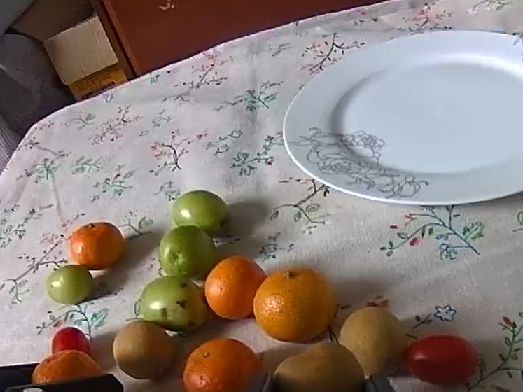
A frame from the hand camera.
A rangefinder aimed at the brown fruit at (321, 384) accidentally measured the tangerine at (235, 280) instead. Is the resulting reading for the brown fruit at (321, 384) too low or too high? too high
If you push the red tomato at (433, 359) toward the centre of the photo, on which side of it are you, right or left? right
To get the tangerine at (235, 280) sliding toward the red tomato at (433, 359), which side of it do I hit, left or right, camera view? left
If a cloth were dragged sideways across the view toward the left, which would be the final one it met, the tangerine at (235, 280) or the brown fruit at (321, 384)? the tangerine
